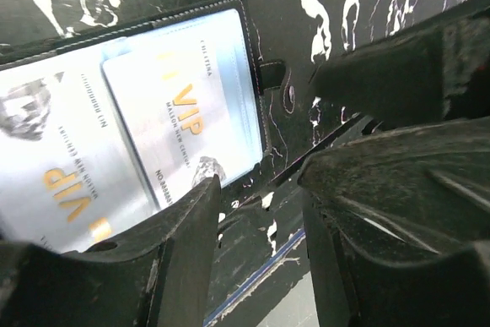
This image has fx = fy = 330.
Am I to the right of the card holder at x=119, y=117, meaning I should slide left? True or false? True.
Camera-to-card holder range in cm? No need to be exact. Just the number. 15
